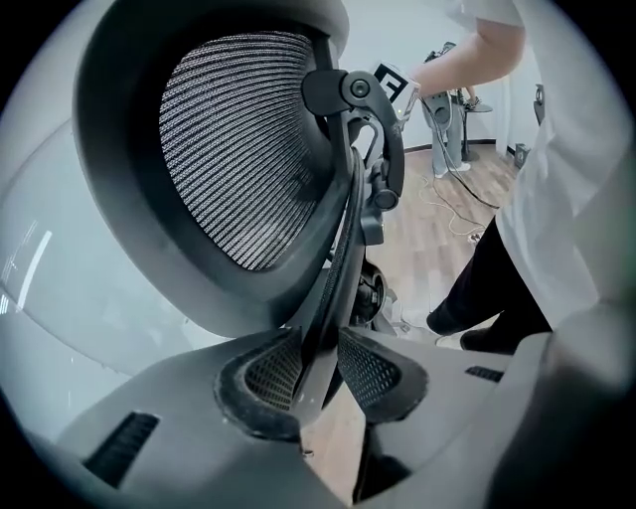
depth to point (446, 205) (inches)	45
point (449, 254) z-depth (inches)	36
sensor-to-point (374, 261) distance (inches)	47
